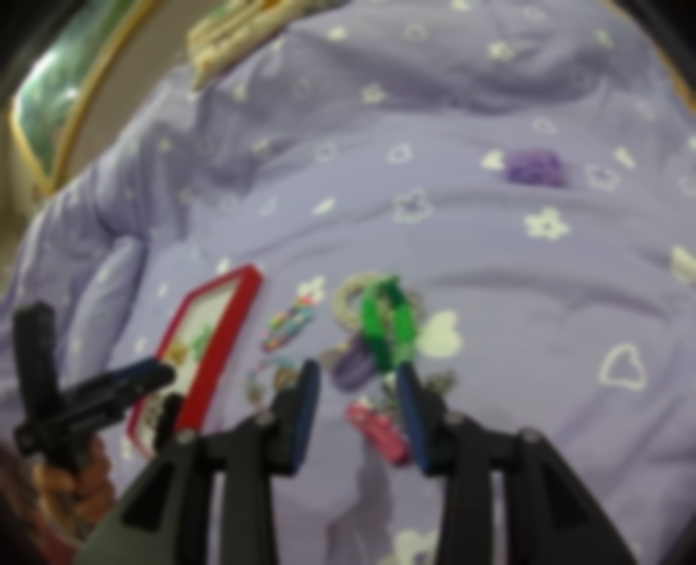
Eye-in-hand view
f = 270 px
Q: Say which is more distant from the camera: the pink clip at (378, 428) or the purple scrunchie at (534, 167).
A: the purple scrunchie
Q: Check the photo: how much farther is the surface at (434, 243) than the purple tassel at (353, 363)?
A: 2 inches
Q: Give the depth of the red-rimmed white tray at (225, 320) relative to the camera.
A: 11 inches
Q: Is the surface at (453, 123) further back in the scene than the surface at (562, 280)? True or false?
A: true
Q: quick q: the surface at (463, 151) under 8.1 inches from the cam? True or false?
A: false
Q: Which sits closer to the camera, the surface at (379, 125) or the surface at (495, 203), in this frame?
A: the surface at (495, 203)
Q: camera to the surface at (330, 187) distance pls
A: 15 inches
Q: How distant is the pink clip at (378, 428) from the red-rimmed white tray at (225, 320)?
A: 9 inches
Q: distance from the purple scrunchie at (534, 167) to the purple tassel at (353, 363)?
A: 10 inches
